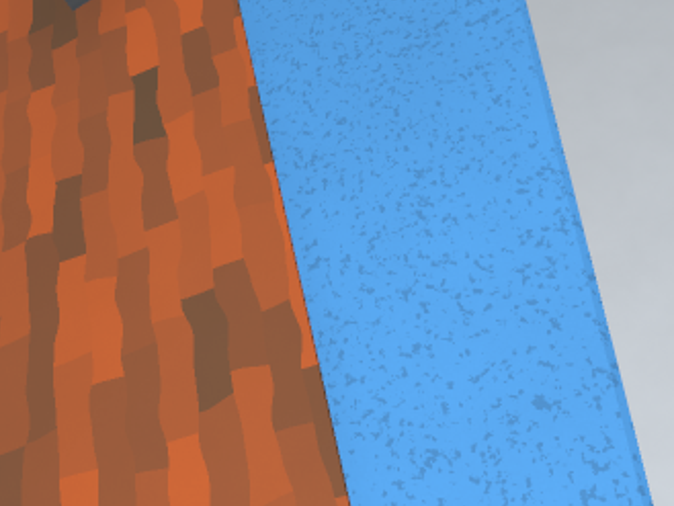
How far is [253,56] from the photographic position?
237 millimetres

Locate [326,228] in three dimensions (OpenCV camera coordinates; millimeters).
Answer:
(-3, -6, 199)

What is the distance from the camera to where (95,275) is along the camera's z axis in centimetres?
21.0

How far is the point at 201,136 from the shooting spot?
22.4 centimetres

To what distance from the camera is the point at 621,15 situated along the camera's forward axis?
123.4 cm

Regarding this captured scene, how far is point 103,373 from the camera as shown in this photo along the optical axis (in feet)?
0.634

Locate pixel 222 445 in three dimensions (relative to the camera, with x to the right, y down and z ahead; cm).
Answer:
(-2.6, 4.4, 17.5)

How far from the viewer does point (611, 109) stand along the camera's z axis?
1156 mm

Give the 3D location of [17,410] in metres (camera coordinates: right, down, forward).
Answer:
(-0.082, 0.040, 0.195)

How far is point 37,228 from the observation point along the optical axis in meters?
0.225

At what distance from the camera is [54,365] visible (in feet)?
0.652

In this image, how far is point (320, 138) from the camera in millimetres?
214
